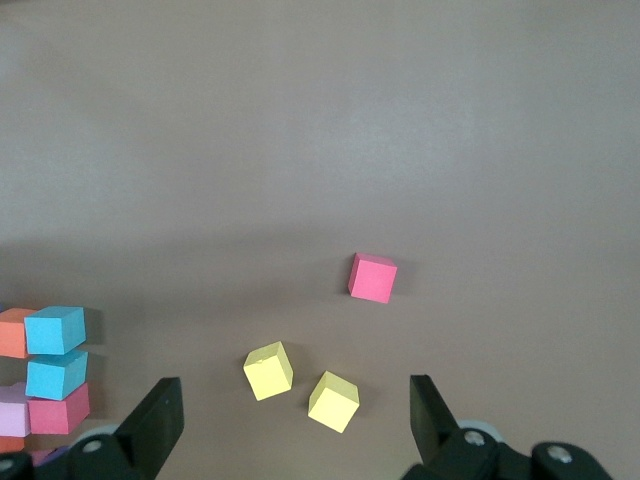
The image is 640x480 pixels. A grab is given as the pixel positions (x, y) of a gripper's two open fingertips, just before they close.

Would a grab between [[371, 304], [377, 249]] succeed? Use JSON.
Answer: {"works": true}

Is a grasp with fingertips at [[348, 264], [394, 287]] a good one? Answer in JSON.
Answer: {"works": true}

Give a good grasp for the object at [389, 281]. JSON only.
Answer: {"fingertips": [[347, 271], [395, 281]]}

